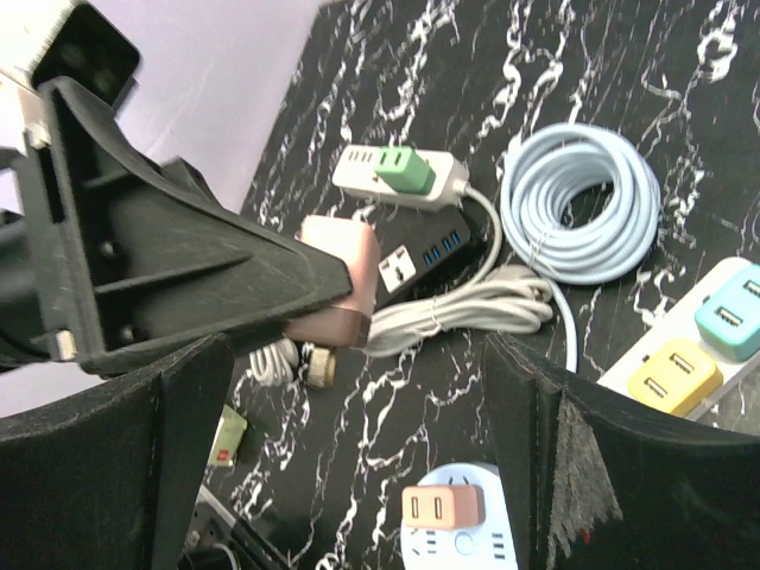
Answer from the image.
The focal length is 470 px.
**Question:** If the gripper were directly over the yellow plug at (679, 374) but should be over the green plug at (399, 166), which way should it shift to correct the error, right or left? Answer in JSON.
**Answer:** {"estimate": "left"}

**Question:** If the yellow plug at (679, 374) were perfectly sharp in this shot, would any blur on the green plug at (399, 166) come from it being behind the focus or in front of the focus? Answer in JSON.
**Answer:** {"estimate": "behind the focus"}

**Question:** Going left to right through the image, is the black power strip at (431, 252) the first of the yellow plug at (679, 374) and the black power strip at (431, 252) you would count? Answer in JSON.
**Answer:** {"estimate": "yes"}

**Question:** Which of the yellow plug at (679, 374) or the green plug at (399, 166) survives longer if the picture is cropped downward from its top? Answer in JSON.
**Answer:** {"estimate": "the yellow plug"}

